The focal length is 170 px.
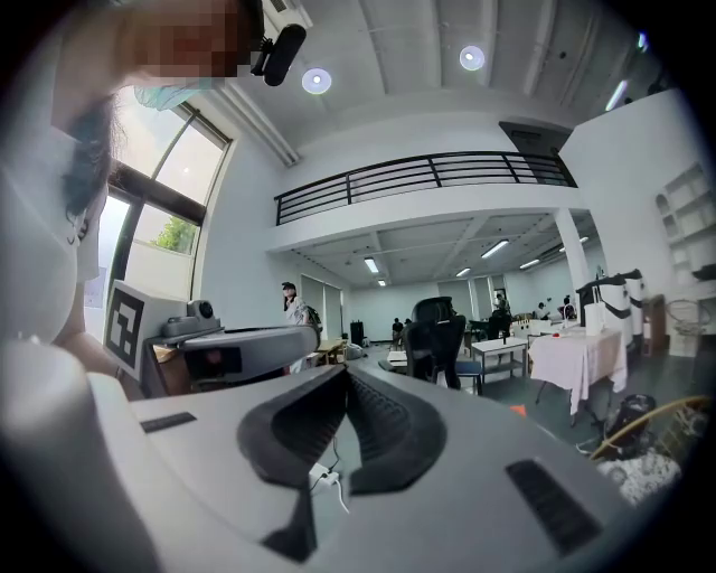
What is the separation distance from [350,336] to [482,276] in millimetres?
4698

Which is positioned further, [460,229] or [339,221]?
[460,229]

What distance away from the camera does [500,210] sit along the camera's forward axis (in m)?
1.919

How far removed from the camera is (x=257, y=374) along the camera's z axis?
0.099 meters

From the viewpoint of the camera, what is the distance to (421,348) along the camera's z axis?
1013 millimetres

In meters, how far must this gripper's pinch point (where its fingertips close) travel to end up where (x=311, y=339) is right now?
0.035

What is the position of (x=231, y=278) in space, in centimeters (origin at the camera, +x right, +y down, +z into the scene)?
(-174.3, -11.5, 211.8)

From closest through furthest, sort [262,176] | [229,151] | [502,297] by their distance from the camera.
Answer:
[229,151] → [262,176] → [502,297]

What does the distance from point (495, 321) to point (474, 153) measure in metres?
3.452

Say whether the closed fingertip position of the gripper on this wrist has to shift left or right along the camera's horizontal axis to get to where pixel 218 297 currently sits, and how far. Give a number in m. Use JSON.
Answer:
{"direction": "left", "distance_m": 1.774}

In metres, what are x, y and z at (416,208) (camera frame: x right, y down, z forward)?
(0.917, -1.112, 2.219)

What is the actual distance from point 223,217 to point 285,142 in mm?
2183

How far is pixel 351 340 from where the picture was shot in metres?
5.404

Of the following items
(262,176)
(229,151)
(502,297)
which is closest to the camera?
(229,151)

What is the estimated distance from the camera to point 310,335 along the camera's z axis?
0.128 metres

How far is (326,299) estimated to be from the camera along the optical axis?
522.9 centimetres

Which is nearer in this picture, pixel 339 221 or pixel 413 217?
pixel 413 217

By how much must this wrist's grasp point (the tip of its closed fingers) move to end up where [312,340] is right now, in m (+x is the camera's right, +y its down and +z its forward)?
(-0.025, -0.010, 0.022)

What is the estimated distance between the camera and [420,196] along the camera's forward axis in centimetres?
221.3

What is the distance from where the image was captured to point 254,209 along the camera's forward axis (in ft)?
8.499

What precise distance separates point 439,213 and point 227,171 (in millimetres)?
3274

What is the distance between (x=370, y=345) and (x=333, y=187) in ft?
14.949

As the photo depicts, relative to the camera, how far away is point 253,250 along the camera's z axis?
2570 millimetres

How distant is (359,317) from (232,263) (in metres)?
4.098

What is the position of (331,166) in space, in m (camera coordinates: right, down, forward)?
(-0.425, -2.420, 2.980)

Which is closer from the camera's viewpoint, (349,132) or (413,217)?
(413,217)

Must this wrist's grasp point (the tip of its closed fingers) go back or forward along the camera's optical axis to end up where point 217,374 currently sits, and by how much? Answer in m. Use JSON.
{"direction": "back", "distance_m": 0.021}
